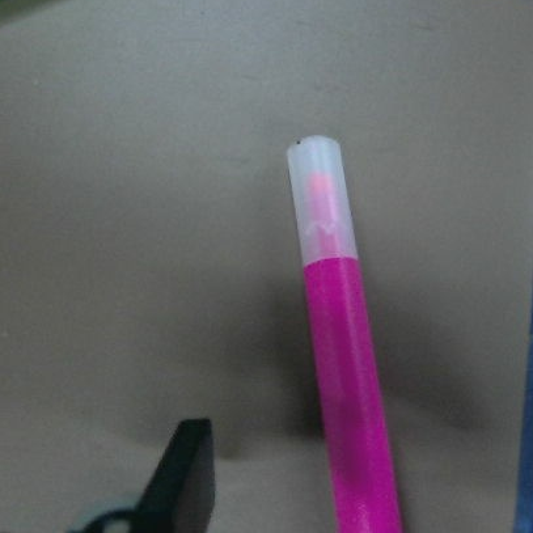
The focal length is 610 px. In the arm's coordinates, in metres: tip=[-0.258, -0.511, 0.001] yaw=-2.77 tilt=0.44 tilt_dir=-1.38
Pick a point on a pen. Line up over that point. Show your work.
Pen: at (341, 330)
Where the gripper would land: (372, 438)
Gap right in the image ≈ -0.009 m
Gap up in the image ≈ 0.026 m
Image right, in the arm's axes = (cos(yaw), sin(yaw)) = (cos(-2.77), sin(-2.77)) = (-0.932, -0.363)
Image up, in the arm's axes = (-sin(yaw), cos(yaw)) = (0.363, -0.932)
Move = gap right * image right + gap up * image up = -0.009 * (-0.932, -0.363) + 0.026 * (0.363, -0.932) = (0.018, -0.021) m
Goal = tip + move = (-0.258, -0.511) + (0.018, -0.021) = (-0.240, -0.532) m
Distance to move = sqrt(0.018^2 + (-0.021)^2) = 0.028 m
Already lined up (within 0.02 m)? 0.028 >= 0.02, so no
